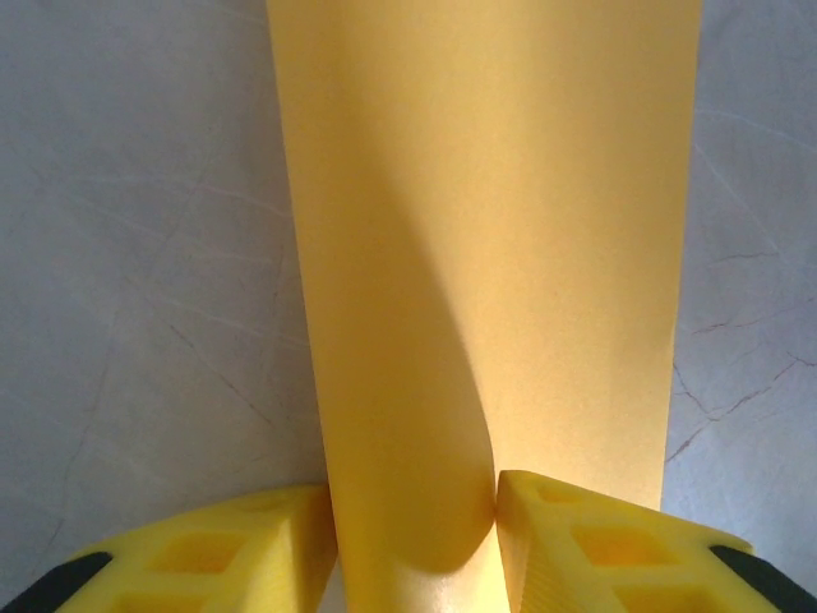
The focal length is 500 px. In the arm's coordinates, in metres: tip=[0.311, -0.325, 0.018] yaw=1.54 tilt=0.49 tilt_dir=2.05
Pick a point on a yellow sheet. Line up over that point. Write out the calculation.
Yellow sheet: at (487, 150)
Where the gripper would land: (405, 498)
Error right in the image ~ 0.014 m
Error up in the image ~ 0.062 m
Image right, in the arm's axes = (cos(yaw), sin(yaw)) = (cos(1.54), sin(1.54)) = (0.031, 1.000)
Image up, in the arm's axes = (-sin(yaw), cos(yaw)) = (-1.000, 0.031)
Move = error right * image right + error up * image up = 0.014 * (0.031, 1.000) + 0.062 * (-1.000, 0.031) = (-0.062, 0.016) m
Target = tip + move = (0.311, -0.325) + (-0.062, 0.016) = (0.249, -0.309) m
Length of the move = sqrt((-0.062)**2 + 0.016**2) = 0.064 m
Lined up to begin with (within 0.02 m)? 0.064 >= 0.02, so no
